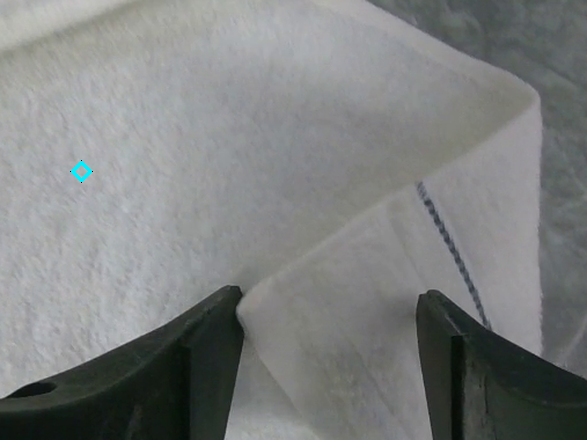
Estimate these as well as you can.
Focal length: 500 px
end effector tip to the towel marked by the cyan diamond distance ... 77 millimetres.
